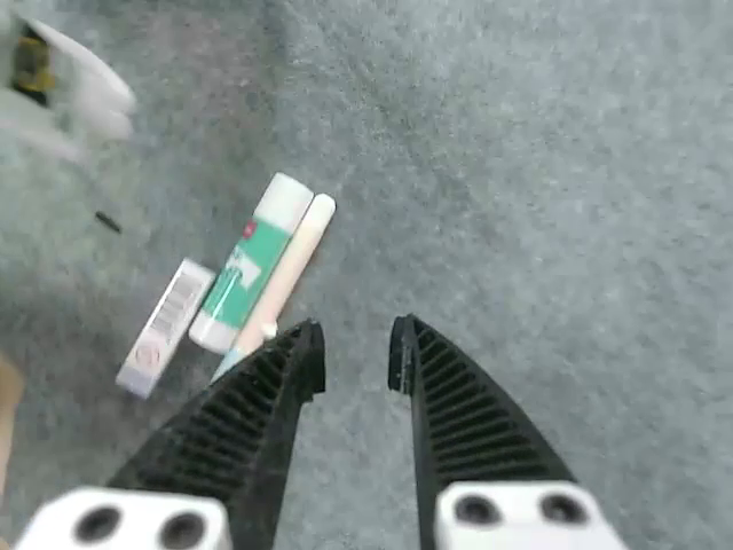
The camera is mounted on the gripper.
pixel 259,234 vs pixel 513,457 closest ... pixel 513,457
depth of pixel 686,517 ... 25.6 centimetres
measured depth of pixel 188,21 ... 23.6 centimetres
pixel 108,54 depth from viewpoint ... 23.2 centimetres
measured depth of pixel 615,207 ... 25.5 centimetres
